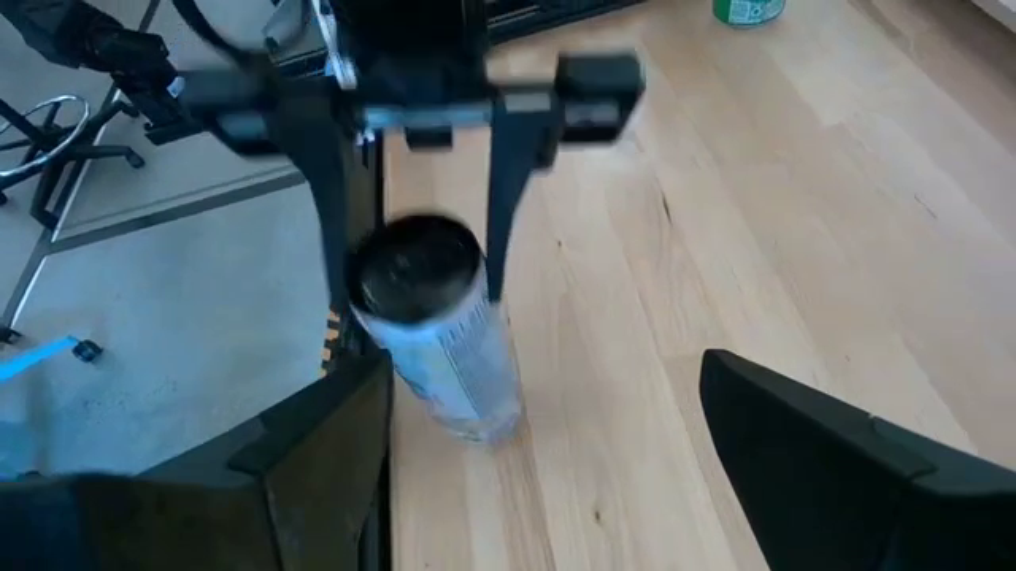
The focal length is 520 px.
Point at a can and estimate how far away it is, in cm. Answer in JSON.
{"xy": [429, 316], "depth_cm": 19.1}
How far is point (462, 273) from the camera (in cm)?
19.8
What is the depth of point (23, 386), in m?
1.57
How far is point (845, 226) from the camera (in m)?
0.36
